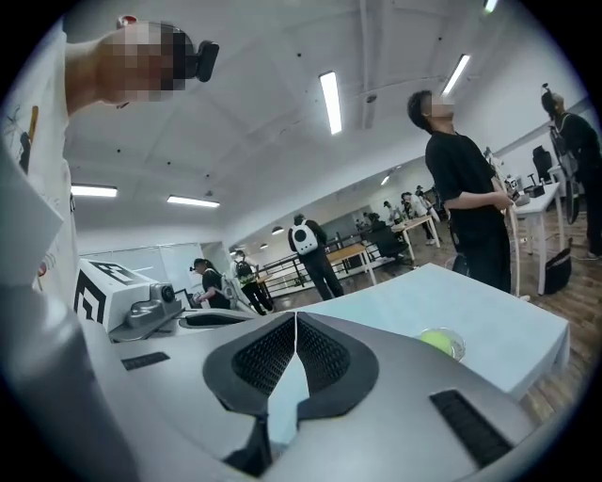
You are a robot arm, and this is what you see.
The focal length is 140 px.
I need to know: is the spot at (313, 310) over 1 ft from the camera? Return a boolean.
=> True
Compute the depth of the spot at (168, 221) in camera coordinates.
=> Roughly 8.3 ft.
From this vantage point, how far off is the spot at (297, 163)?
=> Roughly 10.4 ft.
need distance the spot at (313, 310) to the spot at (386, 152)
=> Roughly 12.1 ft.
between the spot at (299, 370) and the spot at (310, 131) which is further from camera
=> The spot at (310, 131).
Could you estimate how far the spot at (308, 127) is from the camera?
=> Roughly 8.3 ft.
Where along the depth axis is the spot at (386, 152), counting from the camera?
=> Roughly 8.9 ft.
